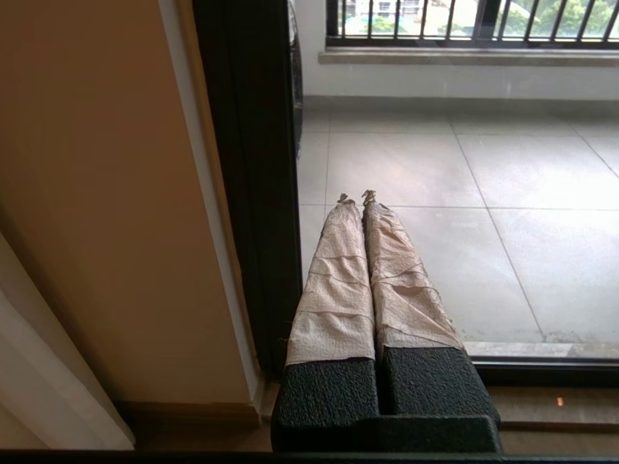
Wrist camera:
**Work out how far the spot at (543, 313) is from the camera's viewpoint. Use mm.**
Roughly 1332 mm.

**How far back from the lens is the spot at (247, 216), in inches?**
That's 31.8 in.

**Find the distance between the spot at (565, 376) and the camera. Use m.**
Close to 1.079 m.

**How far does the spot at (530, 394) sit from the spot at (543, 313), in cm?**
They're about 34.1 cm apart.

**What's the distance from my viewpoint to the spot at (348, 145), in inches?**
About 81.7 in.

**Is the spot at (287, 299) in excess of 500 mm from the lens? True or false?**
true

